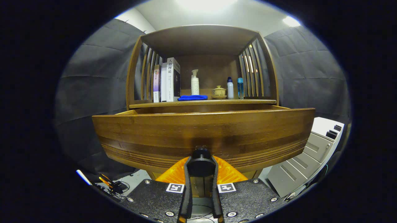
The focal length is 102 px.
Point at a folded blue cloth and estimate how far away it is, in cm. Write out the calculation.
Pixel: (193, 97)
Edges: (178, 98), (207, 97)
Size in the image = sqrt((207 - 178)^2 + (98 - 97)^2) = 29 px
Physical size ≈ 14.0 cm
Distance from the camera = focal length * physical size / size in the image = 102 * 14.0 / 29 = 49.2 cm
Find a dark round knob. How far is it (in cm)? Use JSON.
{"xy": [201, 163], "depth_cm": 11.7}
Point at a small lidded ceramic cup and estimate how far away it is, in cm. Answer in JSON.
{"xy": [218, 92], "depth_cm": 51.0}
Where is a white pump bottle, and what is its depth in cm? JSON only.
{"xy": [194, 82], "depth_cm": 51.5}
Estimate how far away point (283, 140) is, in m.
0.144
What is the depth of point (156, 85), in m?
0.469
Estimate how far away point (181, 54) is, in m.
0.540
